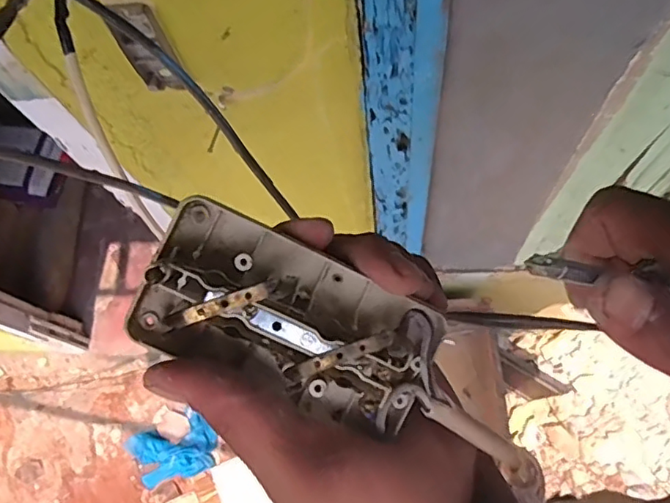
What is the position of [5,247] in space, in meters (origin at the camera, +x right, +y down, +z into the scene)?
(-1.333, -0.016, 2.317)

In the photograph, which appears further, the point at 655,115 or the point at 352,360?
the point at 655,115

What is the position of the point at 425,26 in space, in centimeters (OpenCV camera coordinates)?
(9.4, -23.4, 59.4)

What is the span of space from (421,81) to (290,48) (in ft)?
0.533

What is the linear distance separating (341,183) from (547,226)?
48.9cm

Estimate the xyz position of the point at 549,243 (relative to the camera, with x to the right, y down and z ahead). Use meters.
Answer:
(0.455, -0.018, 1.214)

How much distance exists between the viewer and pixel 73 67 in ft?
1.542

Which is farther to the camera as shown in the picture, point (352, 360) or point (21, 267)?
point (21, 267)

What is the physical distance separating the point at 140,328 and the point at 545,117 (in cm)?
73.2

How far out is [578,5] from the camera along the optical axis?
597 millimetres

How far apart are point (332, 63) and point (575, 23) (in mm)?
269

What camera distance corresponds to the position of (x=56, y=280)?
2.505m

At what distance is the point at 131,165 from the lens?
85.0 cm

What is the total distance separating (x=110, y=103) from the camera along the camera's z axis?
72.2 cm

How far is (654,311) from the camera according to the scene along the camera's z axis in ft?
0.565

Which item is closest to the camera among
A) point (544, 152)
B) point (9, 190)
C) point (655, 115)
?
point (655, 115)

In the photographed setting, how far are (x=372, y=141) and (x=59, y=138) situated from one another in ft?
1.408

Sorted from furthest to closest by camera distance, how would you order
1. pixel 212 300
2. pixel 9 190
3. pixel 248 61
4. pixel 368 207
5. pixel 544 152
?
pixel 9 190 > pixel 368 207 > pixel 544 152 > pixel 248 61 > pixel 212 300

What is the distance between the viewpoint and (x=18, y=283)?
2434 mm

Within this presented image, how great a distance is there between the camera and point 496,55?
68.3 centimetres

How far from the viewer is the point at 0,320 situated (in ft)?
5.850

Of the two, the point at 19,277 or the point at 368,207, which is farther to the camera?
the point at 19,277

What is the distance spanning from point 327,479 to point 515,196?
3.122 feet
